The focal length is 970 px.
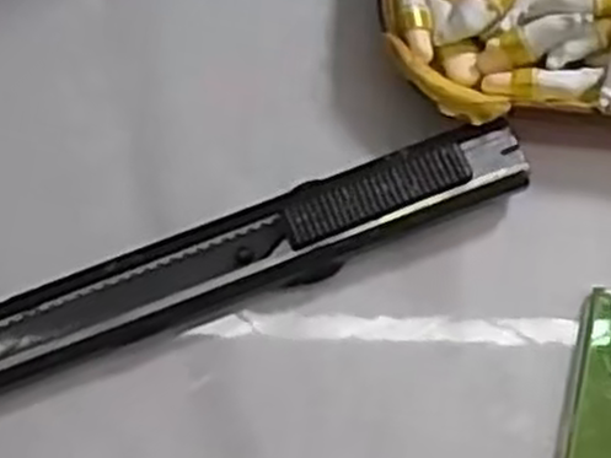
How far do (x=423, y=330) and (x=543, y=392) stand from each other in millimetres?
24

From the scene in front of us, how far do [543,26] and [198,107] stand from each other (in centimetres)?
6.9

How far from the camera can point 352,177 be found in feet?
0.59

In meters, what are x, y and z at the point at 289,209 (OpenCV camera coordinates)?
(-0.003, -0.004, 0.178)

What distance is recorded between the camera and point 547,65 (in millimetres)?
183

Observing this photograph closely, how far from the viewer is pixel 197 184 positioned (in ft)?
0.62

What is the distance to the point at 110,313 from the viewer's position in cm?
17.7

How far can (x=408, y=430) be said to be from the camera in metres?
0.18

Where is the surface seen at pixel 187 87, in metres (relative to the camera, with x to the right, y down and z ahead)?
(-0.024, -0.029, 0.193)

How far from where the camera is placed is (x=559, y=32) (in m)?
0.18

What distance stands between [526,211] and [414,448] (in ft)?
0.16

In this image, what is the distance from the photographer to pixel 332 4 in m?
0.20

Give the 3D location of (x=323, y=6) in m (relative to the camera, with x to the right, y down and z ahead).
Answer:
(0.004, -0.047, 0.198)

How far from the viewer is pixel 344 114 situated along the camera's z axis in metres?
0.19

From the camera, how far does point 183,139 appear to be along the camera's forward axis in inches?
7.52
